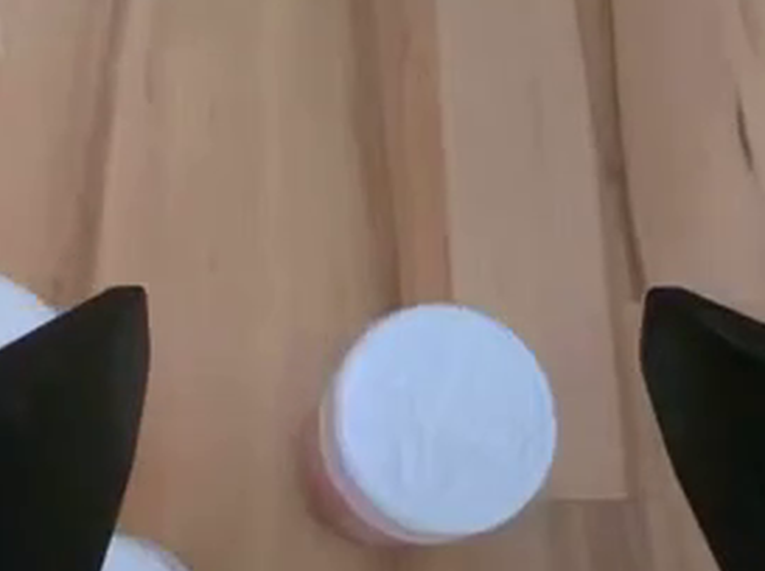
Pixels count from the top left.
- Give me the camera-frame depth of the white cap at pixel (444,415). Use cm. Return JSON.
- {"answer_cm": 15.0}
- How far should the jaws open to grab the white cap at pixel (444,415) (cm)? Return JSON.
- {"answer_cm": 3.7}
